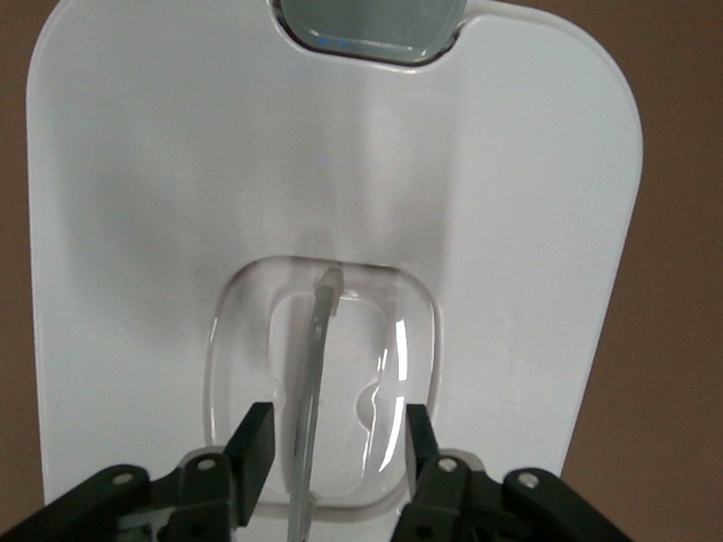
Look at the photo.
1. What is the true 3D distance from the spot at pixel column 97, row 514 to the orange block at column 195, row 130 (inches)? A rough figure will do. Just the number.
no orange block in this image
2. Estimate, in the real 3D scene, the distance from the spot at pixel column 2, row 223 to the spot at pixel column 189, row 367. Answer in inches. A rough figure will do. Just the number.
5
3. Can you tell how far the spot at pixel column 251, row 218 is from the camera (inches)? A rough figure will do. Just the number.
7
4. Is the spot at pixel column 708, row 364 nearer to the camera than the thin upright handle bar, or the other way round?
thin upright handle bar
